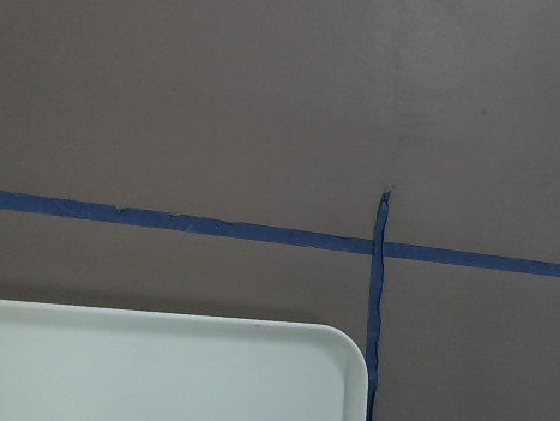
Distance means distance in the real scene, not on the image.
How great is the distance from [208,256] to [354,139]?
4.95 inches

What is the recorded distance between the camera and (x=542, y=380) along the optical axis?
390 millimetres

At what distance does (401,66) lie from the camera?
393 millimetres

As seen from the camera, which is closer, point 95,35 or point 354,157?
point 95,35

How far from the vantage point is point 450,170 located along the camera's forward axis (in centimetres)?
39.3

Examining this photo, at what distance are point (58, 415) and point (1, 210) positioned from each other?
0.376 feet

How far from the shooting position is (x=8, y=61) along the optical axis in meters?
0.32

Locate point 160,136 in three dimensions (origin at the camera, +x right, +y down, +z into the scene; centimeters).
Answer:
(-7.2, -4.4, 33.9)

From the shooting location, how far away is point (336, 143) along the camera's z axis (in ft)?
1.22

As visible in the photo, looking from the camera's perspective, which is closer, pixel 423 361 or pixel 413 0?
pixel 423 361

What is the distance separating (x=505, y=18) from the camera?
0.43 metres

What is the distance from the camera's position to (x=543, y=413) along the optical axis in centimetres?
38.7

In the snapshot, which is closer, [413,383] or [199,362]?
[199,362]

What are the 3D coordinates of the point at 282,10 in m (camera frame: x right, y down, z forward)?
(0.002, -0.133, 0.373)

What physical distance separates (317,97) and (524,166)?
16.9 centimetres

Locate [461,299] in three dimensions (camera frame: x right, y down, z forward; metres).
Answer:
(0.126, 0.062, 0.381)

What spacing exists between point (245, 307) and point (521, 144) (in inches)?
9.50

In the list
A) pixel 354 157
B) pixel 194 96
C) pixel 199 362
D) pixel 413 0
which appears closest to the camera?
pixel 199 362

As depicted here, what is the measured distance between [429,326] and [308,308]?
3.45 inches

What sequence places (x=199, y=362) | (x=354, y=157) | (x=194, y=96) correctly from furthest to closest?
(x=354, y=157) → (x=194, y=96) → (x=199, y=362)

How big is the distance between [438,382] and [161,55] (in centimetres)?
27.6

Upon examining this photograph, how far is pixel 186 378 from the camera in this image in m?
0.32

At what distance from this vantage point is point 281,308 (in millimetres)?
344
